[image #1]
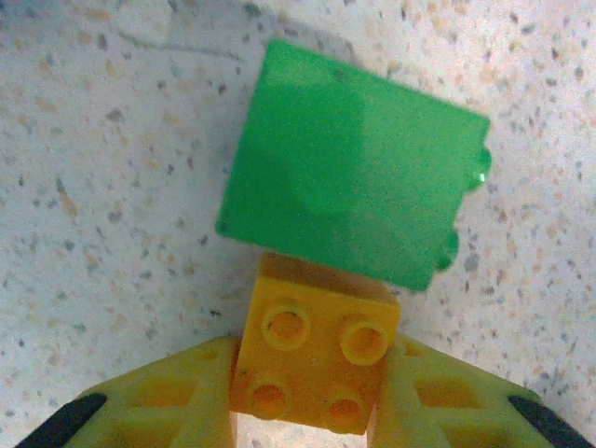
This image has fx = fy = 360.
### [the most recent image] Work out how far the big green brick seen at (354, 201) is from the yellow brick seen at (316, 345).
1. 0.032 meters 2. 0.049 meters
1.

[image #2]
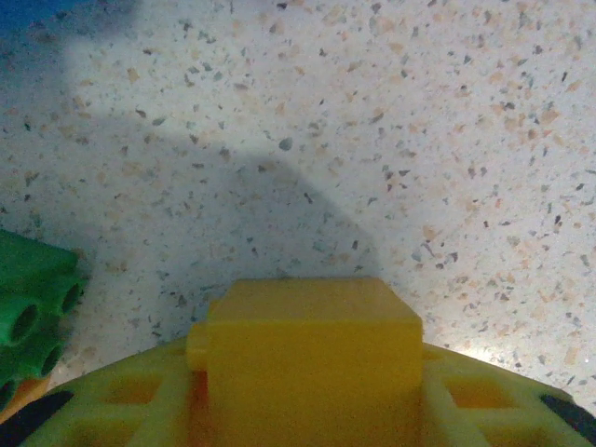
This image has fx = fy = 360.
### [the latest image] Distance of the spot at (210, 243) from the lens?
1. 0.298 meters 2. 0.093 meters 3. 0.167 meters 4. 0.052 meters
2.

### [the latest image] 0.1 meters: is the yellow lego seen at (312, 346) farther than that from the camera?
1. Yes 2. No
2.

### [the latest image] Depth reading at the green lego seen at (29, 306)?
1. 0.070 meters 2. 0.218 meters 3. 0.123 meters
1.

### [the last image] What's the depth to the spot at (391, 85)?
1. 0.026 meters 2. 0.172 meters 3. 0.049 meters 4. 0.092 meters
4.

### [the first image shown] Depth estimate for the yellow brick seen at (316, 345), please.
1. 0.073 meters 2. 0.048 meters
1.

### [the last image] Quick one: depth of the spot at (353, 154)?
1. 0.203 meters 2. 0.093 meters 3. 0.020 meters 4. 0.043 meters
2.

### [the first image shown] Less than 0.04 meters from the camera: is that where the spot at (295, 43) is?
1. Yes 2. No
2.

